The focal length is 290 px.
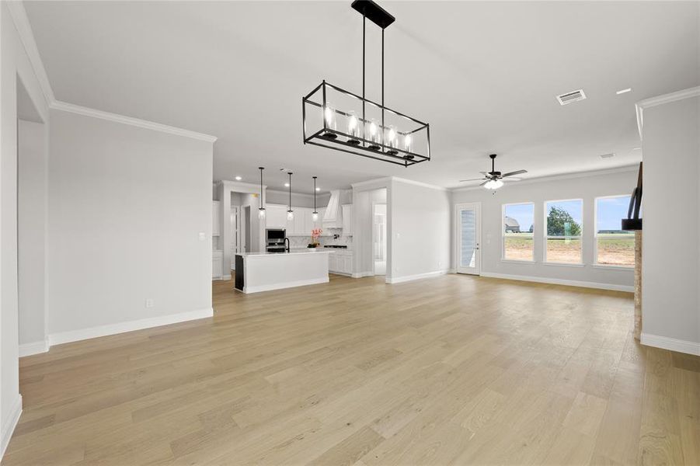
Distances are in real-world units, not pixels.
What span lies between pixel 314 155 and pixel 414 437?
4.85 meters

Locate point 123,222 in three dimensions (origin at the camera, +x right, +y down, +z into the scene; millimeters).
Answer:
(-3008, -140, 3846)

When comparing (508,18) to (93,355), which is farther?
(93,355)

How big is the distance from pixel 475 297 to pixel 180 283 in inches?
212

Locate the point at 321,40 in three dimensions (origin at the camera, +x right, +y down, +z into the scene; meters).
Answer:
(-0.23, -1.54, 2.32)

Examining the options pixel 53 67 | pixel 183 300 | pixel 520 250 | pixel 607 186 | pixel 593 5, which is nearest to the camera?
pixel 593 5

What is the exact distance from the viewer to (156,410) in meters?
2.18

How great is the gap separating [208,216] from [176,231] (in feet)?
1.64

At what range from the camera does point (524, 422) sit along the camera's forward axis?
2031 mm

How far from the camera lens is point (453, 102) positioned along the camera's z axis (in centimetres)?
337

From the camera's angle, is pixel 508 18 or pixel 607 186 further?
pixel 607 186

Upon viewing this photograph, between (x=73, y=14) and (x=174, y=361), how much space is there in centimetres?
304

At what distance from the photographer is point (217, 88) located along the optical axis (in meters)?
3.10

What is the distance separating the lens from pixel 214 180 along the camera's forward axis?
812 cm

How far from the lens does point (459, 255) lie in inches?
380

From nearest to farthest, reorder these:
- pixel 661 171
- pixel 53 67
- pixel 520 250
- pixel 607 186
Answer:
pixel 53 67 → pixel 661 171 → pixel 607 186 → pixel 520 250

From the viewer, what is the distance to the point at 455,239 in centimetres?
973

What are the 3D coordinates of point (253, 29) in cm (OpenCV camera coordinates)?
(-74, -155, 221)

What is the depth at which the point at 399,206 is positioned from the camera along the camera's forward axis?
791 centimetres

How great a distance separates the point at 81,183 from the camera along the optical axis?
11.7 feet

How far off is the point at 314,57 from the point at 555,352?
12.9 feet

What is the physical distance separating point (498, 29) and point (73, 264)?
506cm

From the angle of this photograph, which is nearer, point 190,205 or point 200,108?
point 200,108
